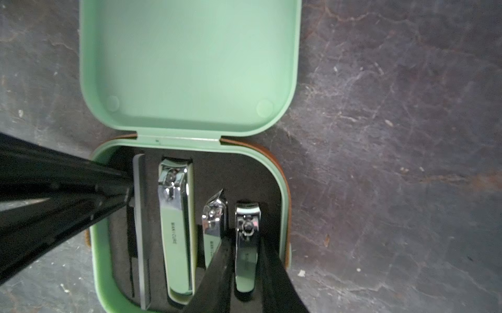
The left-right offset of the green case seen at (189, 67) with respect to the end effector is 3 cm left.
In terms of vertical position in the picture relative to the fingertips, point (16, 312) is further down.
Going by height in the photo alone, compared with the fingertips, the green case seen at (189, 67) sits higher.
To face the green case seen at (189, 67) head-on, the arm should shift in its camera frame up.
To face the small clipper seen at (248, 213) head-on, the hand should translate 0 cm right and 2 cm up.
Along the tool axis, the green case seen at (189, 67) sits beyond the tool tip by 4 cm.
